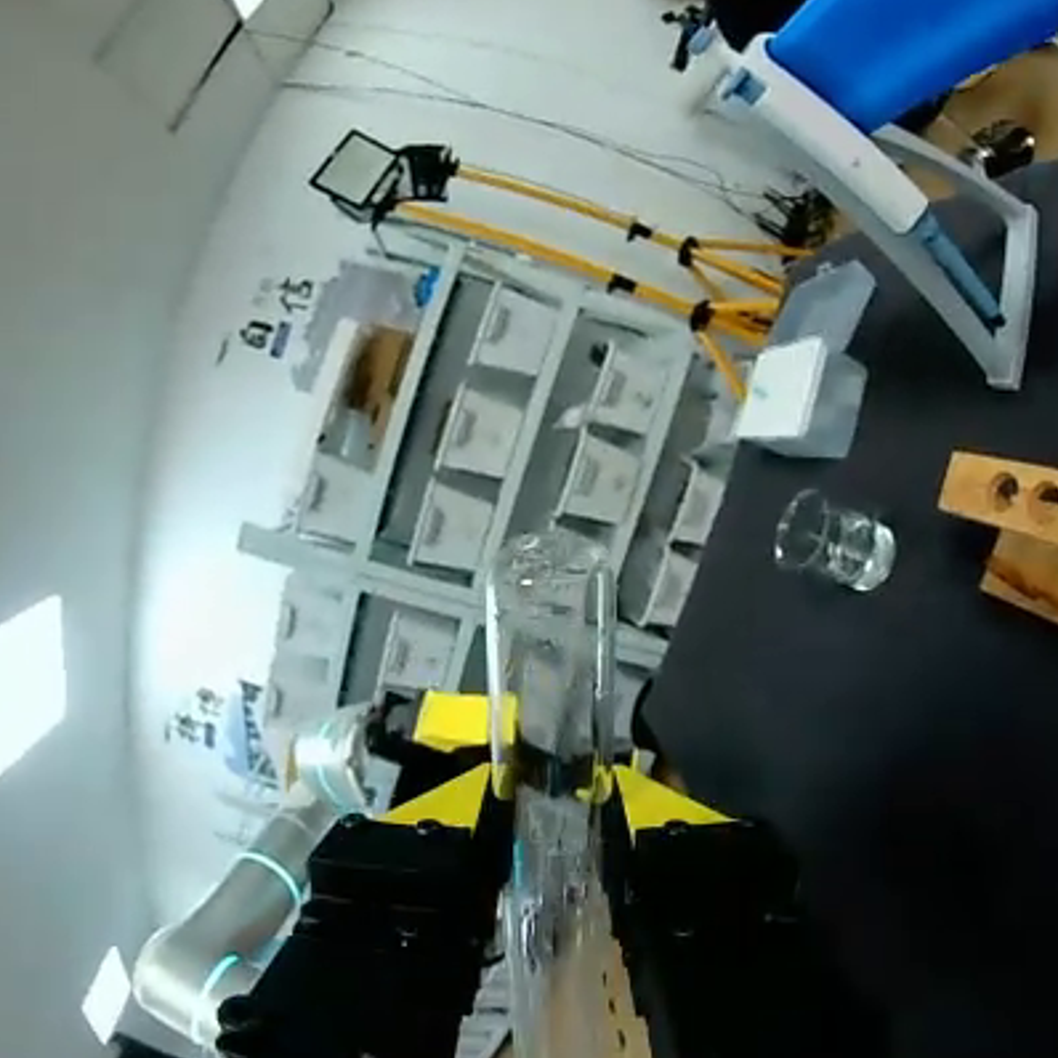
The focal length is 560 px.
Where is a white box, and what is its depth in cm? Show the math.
Pixel: (482, 426)
Opposite edges: (469, 473), (494, 394)
Size in the image = √((494 - 469)² + (473 - 394)²) = 83 px
Actual size ≈ 27.0 cm
Depth = focal length · actual size / size in the image = 560 · 27.0 / 83 = 182.2 cm
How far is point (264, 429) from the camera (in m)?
2.132
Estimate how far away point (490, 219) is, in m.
2.005
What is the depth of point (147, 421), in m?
2.013
